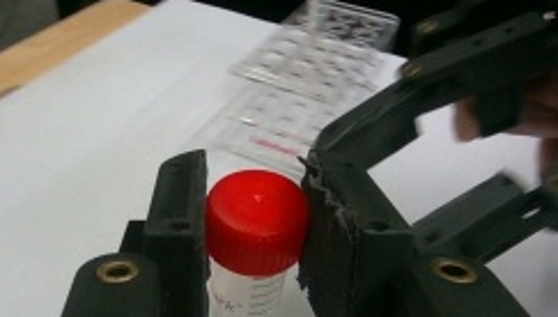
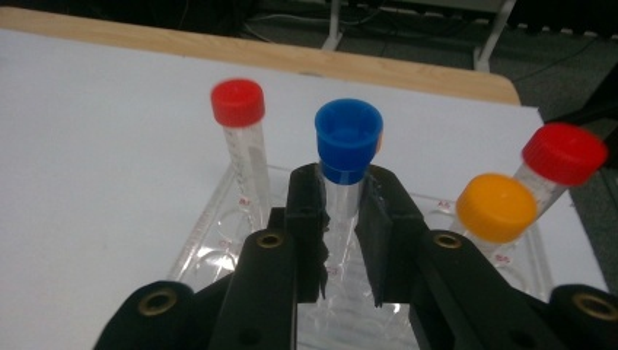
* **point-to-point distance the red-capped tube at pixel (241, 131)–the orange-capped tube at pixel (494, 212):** 9.3 cm
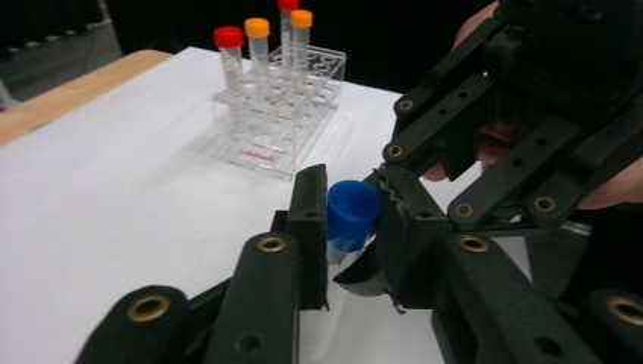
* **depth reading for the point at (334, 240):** 9.9 cm
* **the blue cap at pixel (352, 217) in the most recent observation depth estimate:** 9.3 cm
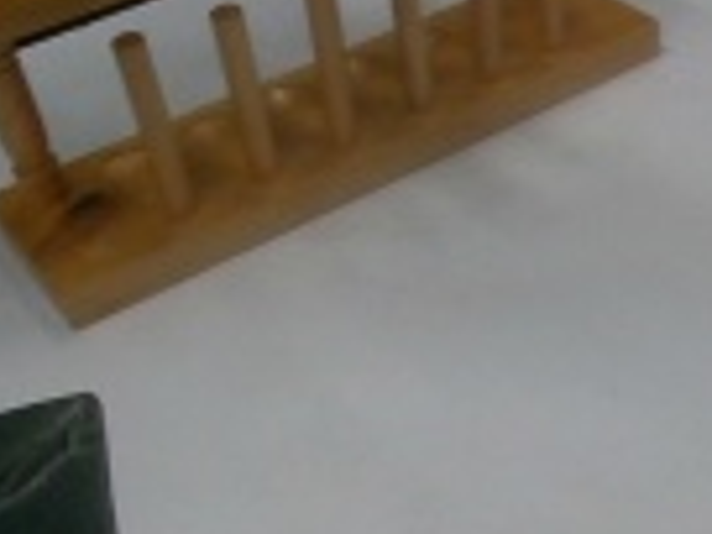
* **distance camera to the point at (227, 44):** 35.3 cm
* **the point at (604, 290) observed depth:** 33.5 cm
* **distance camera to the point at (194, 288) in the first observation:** 7.4 cm
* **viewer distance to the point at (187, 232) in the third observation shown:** 26.7 cm
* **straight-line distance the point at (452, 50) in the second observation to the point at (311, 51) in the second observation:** 148.8 cm
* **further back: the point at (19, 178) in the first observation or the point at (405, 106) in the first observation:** the point at (19, 178) in the first observation
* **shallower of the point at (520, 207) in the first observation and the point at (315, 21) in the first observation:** the point at (520, 207) in the first observation
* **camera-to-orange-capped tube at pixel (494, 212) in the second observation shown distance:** 9.3 cm
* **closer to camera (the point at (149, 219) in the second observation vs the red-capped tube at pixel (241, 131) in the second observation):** the red-capped tube at pixel (241, 131) in the second observation
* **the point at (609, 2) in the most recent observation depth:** 44.4 cm
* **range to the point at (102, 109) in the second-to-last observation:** 38.6 cm
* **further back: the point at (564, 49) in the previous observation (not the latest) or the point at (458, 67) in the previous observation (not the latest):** the point at (458, 67) in the previous observation (not the latest)
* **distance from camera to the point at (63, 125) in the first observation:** 39.3 cm
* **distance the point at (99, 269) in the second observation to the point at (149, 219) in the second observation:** 4.4 cm
